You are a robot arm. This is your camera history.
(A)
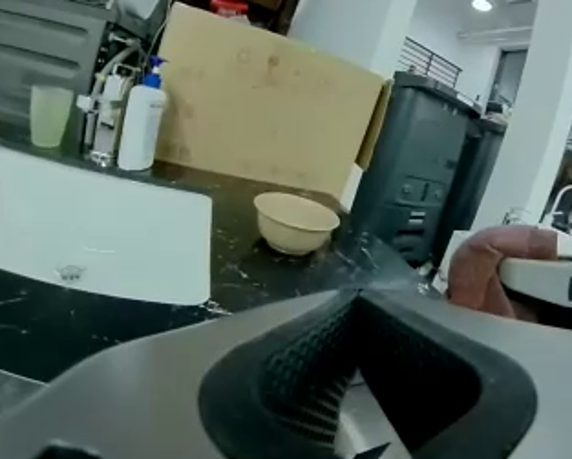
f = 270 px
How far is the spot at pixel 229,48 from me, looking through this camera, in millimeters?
492mm.
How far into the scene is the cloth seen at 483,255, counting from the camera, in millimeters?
204mm.
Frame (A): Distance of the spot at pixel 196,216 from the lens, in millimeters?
411mm.
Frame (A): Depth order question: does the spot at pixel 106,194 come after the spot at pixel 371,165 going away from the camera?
No.
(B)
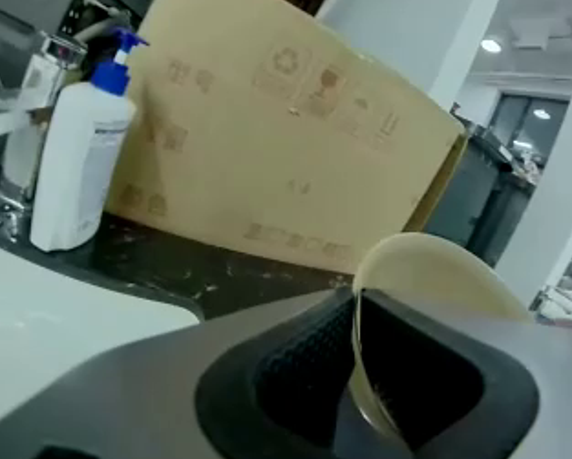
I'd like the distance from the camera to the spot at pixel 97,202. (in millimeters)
260mm.
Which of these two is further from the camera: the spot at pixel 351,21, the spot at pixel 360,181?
The spot at pixel 351,21.
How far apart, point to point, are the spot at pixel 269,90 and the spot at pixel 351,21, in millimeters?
1298mm.
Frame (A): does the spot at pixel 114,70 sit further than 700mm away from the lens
No.
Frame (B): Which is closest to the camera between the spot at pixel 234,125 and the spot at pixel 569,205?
The spot at pixel 234,125.
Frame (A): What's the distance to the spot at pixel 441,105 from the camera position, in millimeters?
991mm.
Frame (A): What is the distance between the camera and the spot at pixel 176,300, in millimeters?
246mm.
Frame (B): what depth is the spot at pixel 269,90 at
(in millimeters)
310mm.
